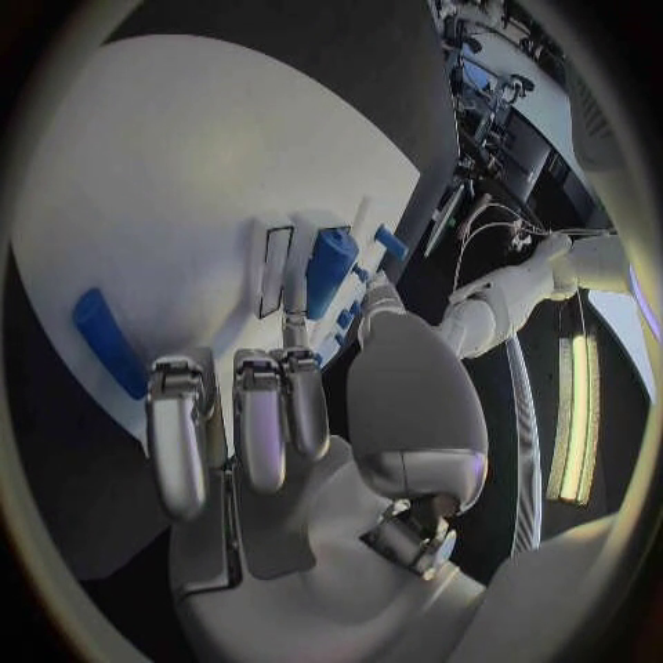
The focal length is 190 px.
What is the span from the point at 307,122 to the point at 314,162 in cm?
2.2

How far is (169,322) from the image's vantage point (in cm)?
7.9

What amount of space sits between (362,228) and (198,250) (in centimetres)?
15.9

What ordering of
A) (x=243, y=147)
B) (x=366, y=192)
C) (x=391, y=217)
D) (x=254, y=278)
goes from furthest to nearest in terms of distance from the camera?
1. (x=391, y=217)
2. (x=366, y=192)
3. (x=254, y=278)
4. (x=243, y=147)

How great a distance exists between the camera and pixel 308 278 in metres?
0.128

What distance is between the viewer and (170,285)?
70mm

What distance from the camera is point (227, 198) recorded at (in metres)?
0.072

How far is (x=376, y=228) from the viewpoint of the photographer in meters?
0.212

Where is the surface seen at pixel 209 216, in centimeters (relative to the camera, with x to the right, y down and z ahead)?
(-5.5, -4.2, 7.0)

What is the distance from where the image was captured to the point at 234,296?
0.359 ft

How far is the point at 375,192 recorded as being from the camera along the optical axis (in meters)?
0.166

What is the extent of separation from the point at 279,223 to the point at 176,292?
63 millimetres

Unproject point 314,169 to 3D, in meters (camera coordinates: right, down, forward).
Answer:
(-0.008, -0.081, 0.100)

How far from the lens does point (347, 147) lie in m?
0.107

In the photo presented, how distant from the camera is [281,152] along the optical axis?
78mm

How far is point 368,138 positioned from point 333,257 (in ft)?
0.290

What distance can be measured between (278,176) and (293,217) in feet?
0.088

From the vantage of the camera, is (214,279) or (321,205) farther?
(321,205)

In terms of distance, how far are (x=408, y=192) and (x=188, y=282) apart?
0.288 m

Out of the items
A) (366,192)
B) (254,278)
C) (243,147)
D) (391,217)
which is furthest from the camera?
(391,217)

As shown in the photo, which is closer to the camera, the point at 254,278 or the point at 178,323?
the point at 178,323

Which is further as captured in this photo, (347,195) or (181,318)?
(347,195)

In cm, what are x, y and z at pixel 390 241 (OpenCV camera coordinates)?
(7.5, -8.5, 20.4)
